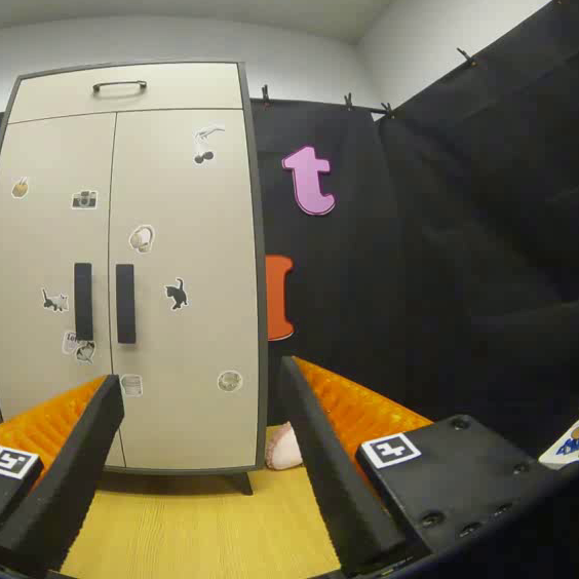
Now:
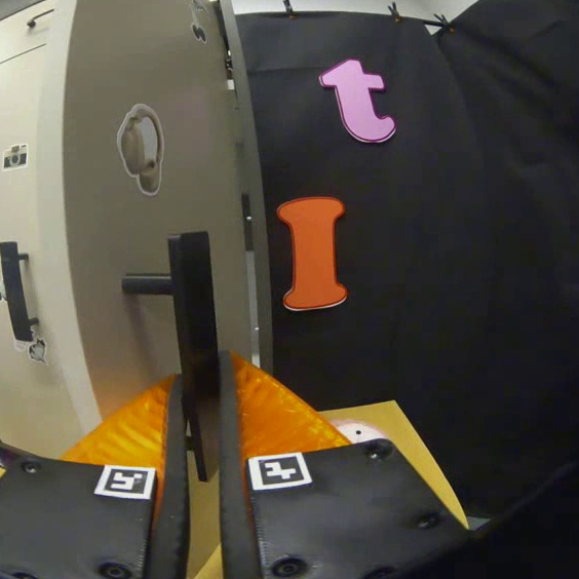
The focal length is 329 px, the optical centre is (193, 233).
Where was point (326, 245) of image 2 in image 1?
[279, 292]
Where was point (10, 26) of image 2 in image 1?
[73, 84]
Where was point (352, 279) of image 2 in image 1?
[297, 318]
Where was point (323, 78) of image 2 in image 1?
[285, 162]
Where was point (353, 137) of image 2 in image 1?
[302, 210]
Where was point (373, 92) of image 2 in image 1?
[321, 174]
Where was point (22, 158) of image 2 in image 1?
[91, 202]
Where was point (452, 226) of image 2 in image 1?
[376, 278]
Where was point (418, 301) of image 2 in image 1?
[350, 335]
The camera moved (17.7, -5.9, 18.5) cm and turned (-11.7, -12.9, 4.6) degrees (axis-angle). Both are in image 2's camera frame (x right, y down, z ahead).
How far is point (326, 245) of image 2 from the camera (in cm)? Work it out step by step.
In image 1: (279, 292)
Lens distortion: too large to triangulate
Depth ≈ 81.6 cm
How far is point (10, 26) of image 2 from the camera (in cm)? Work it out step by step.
In image 1: (73, 84)
Lens distortion: too large to triangulate
Depth ≈ 43.5 cm
